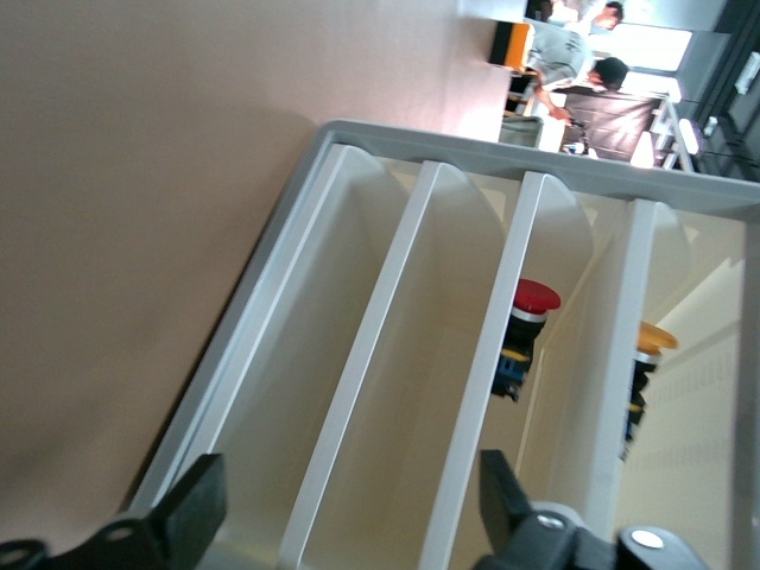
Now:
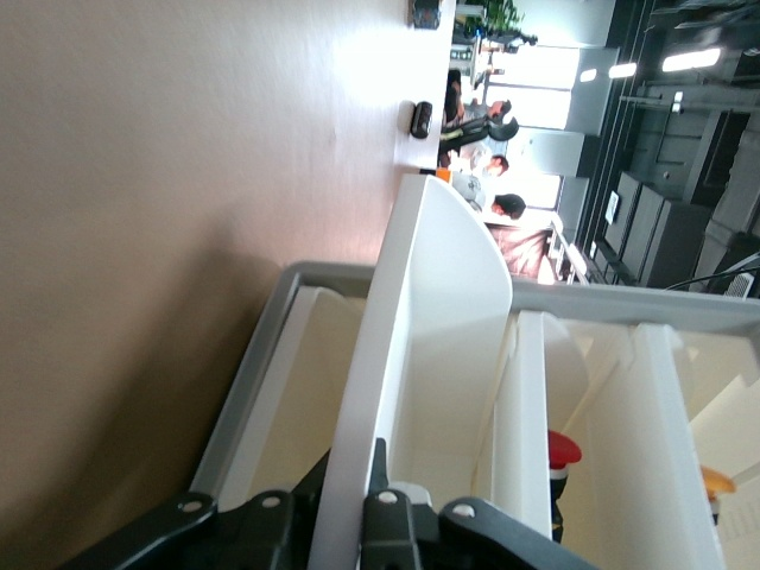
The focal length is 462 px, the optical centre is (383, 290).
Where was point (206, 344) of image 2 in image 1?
[244, 185]
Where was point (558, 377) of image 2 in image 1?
[560, 244]
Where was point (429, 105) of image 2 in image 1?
out of view
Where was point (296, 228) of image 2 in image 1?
[332, 87]
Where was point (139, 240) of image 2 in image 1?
[182, 95]
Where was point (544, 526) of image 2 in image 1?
[493, 349]
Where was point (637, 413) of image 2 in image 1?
[612, 279]
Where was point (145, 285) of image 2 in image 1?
[189, 132]
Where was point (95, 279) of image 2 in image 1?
[150, 125]
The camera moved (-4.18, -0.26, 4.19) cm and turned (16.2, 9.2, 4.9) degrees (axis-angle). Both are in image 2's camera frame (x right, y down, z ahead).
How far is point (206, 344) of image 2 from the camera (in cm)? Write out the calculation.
Same point in image 1: (244, 185)
Lens distortion: small
Corrected for the turn = (244, 185) rotated by (-16.2, -9.2, -4.9) degrees = (158, 331)
Disparity in x = 158 - 206 = -48 px
Pixels from centre = 158 - 383 = -225 px
Depth = (focal length * move right - pixels from centre * move ahead) / disparity = (462 * (-4.18) - (-225) * 4.19) / (-48) = (-1931.16 - (-942.75)) / (-48) = -988.41 / (-48) = 20.6 cm
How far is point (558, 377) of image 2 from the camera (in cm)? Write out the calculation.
Same point in image 1: (560, 244)
Lens distortion: small
Corrected for the turn = (560, 244) rotated by (-16.2, -9.2, -4.9) degrees = (481, 364)
Disparity in x = 481 - 558 = -77 px
Pixels from centre = 481 - 383 = 98 px
Depth = (focal length * move right - pixels from centre * move ahead) / disparity = (462 * (-4.18) - 98 * 4.19) / (-77) = (-1931.16 - 410.62) / (-77) = -2341.78 / (-77) = 30.4 cm
